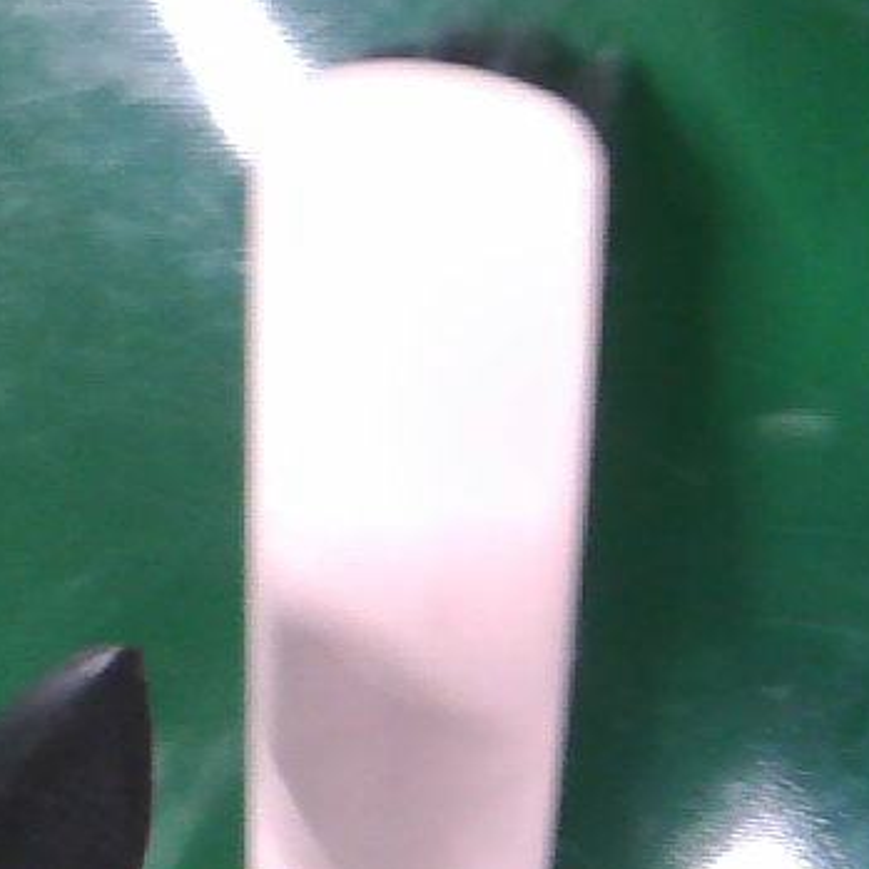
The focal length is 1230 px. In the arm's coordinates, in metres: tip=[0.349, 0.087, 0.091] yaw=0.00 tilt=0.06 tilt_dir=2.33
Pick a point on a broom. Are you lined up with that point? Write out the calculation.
Broom: at (422, 491)
Going straight down, the gripper lands at: (551, 609)
Error right in the image: about -0.015 m
Error up in the image: about 0.014 m
Image right, in the arm's axes = (cos(yaw), sin(yaw)) = (cos(0.00), sin(0.00)) = (1.000, 0.000)
Image up, in the arm's axes = (-sin(yaw), cos(yaw)) = (0.000, 1.000)
Move = error right * image right + error up * image up = -0.015 * (1.000, 0.000) + 0.014 * (0.000, 1.000) = (-0.015, 0.014) m
New position = tip + move = (0.349, 0.087) + (-0.015, 0.014) = (0.334, 0.101) m
Distance to move = sqrt((-0.015)^2 + 0.014^2) = 0.021 m
Lined up (within 0.02 m)? 0.021 >= 0.02, so no
